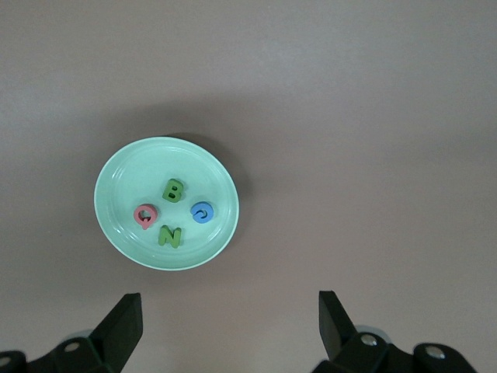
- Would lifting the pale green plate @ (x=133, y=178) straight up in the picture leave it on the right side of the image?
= no
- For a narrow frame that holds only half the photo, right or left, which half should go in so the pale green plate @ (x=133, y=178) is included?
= left
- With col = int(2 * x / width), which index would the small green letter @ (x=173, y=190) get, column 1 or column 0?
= column 0
